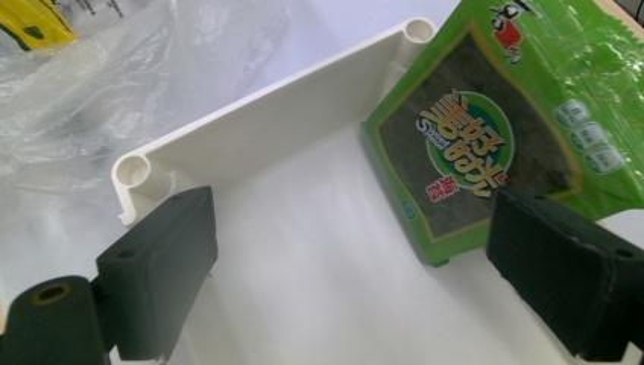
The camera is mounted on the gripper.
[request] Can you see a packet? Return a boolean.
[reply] true
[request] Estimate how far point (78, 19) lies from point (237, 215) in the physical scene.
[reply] about 24.2 cm
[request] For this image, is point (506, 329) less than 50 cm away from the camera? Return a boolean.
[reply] true
